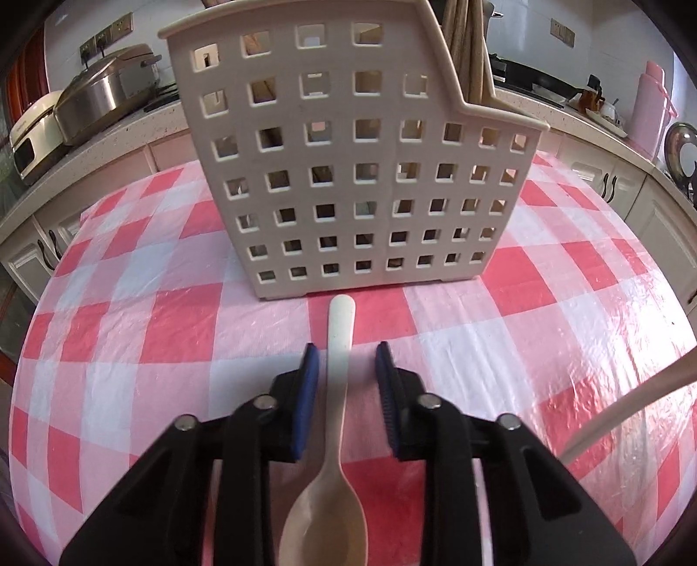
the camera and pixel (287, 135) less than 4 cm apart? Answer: no
